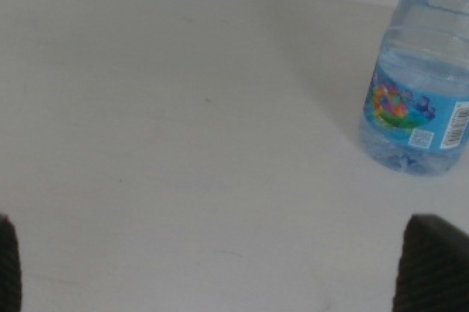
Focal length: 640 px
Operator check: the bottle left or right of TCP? right
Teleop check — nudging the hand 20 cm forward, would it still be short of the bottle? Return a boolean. True
